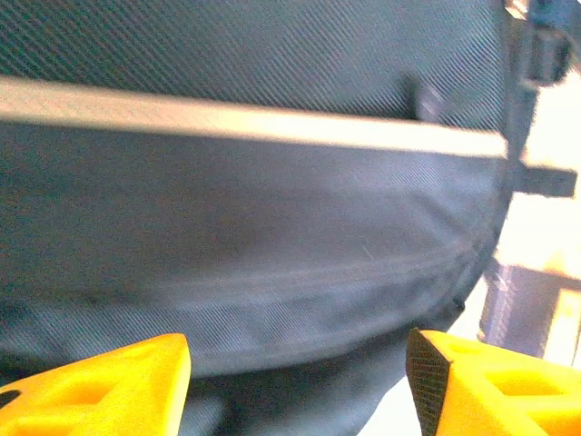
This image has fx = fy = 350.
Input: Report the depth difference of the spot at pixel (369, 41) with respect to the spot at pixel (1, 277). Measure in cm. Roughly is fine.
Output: Something like 3 cm.
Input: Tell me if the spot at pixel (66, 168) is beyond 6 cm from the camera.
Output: Yes
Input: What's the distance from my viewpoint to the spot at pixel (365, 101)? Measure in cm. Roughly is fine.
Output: 13 cm or so.
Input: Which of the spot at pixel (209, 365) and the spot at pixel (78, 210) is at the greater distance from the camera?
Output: The spot at pixel (209, 365) is further away.
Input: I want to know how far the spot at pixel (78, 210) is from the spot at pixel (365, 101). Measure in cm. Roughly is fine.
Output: Just about 10 cm.
